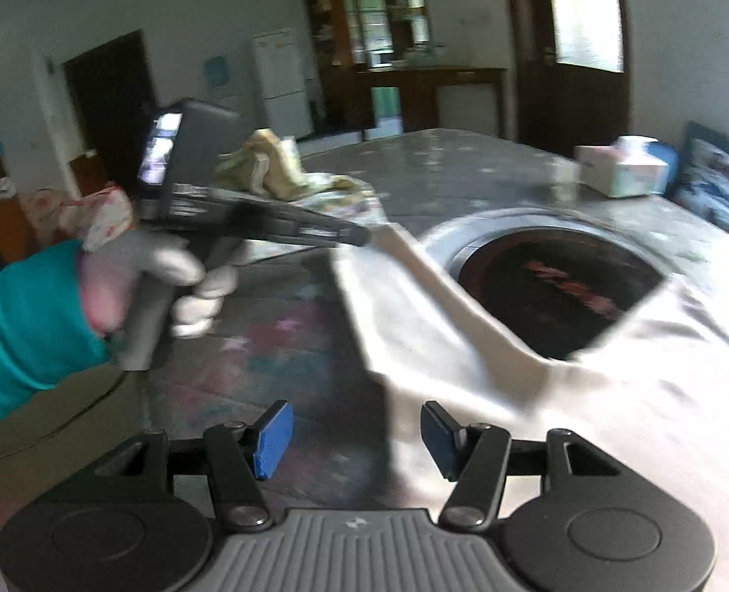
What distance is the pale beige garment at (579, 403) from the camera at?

Approximately 18.1 centimetres.

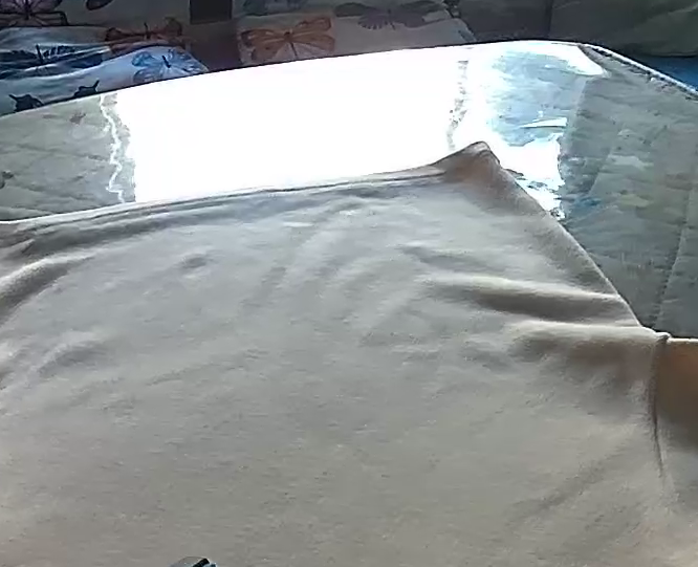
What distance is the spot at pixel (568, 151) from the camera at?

Approximately 46.4 centimetres.

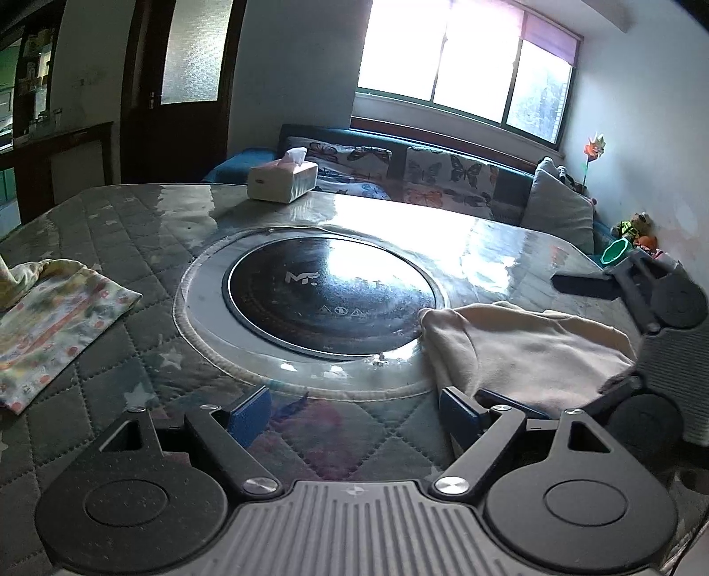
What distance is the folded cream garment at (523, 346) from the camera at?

Approximately 25.6 centimetres.

